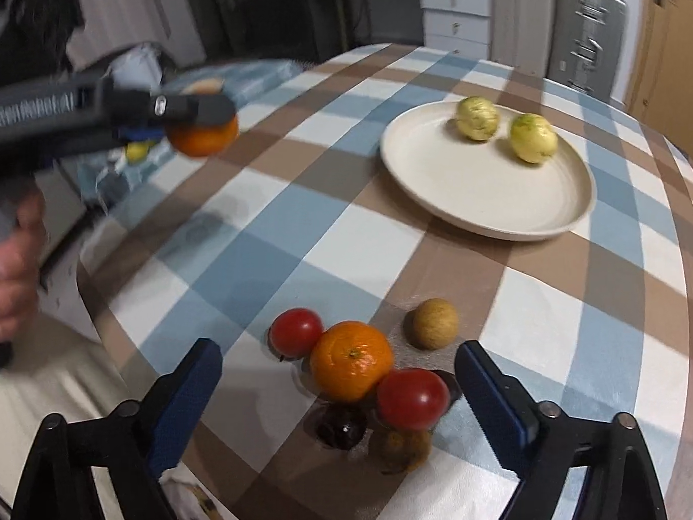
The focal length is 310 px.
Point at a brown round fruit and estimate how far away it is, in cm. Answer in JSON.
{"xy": [434, 317], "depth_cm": 16.0}
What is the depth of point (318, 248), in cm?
23.6
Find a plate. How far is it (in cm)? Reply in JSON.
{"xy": [476, 186], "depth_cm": 25.1}
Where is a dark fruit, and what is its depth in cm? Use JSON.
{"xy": [341, 429], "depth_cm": 13.2}
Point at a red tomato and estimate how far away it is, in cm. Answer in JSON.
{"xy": [412, 397], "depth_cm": 11.7}
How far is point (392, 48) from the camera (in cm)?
54.2
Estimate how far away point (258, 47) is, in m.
2.221
